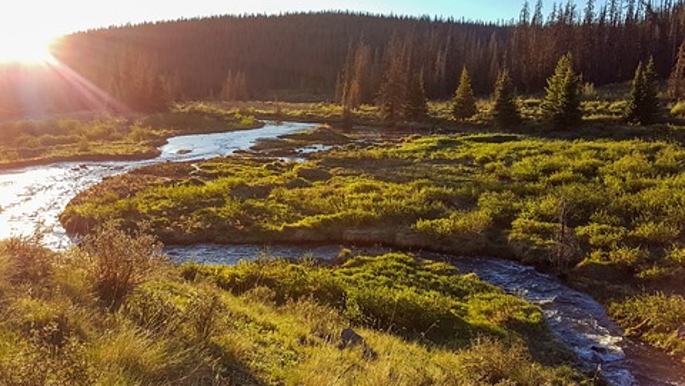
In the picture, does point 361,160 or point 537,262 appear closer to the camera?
point 537,262

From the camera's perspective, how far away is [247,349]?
7.44m

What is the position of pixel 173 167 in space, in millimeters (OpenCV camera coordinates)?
(-10872, -1624, 35028)

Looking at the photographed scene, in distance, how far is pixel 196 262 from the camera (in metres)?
17.8

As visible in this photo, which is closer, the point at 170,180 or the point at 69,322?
the point at 69,322

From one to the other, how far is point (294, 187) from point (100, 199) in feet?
30.8

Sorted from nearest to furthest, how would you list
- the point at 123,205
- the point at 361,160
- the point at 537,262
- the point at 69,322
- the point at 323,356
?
the point at 69,322, the point at 323,356, the point at 537,262, the point at 123,205, the point at 361,160

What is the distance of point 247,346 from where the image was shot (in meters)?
7.50

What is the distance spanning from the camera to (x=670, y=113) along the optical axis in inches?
1870

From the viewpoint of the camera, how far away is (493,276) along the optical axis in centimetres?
1721

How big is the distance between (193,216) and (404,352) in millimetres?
15359

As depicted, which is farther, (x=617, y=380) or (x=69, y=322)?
(x=617, y=380)

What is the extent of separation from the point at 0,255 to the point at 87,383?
680cm

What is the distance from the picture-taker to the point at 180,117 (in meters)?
70.7

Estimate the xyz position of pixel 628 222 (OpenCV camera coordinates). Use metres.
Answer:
(10.78, 1.10, 19.93)

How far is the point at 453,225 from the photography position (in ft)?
68.5

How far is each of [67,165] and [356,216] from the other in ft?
86.9

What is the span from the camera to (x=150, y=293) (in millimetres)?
8858

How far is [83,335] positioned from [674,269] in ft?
52.2

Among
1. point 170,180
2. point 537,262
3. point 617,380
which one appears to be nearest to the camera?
point 617,380

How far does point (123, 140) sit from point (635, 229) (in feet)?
150

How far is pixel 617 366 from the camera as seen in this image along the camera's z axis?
38.1 ft

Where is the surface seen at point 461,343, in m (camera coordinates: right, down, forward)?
(2.56, 3.23, 11.54)
